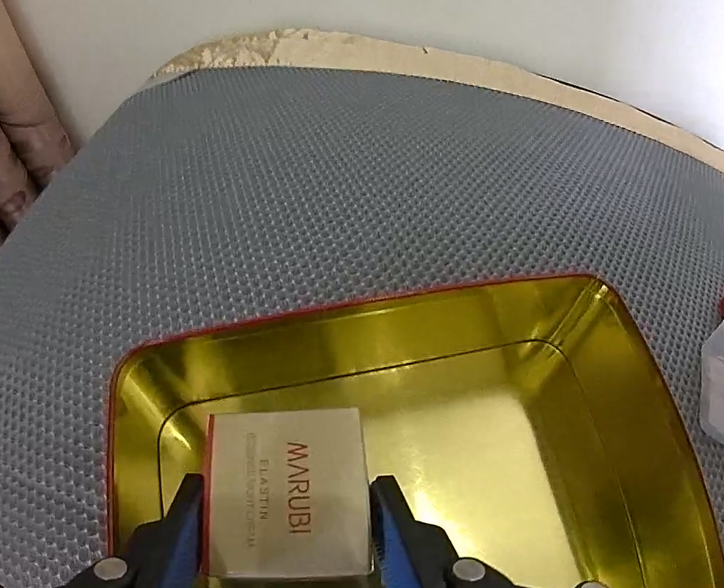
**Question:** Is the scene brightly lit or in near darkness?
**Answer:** Brightly lit

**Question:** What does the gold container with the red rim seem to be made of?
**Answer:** Shiny metal

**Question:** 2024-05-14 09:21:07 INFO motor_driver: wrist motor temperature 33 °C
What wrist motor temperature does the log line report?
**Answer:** The log line reports a wrist motor temperature of 33 °C.

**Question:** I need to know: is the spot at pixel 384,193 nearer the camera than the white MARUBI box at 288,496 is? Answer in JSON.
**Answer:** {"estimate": false}

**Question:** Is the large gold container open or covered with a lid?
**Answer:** It is open, with no lid on it.

